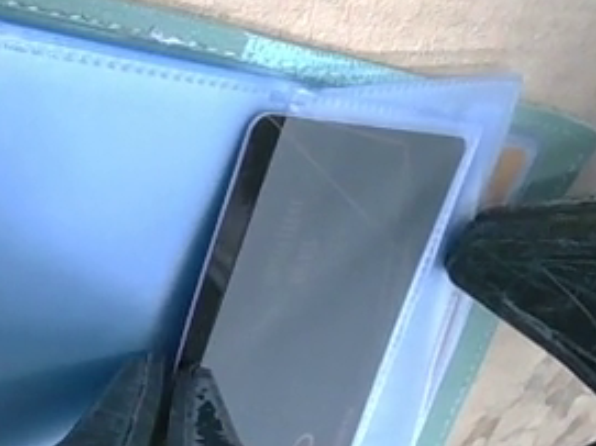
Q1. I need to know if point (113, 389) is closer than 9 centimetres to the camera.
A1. No

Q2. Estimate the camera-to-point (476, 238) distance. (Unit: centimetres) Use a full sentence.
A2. Measured from the camera, point (476, 238) is 18.4 centimetres away.

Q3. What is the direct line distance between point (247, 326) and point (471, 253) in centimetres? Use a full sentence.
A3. Point (471, 253) lies at a distance from point (247, 326) of about 5.0 centimetres.

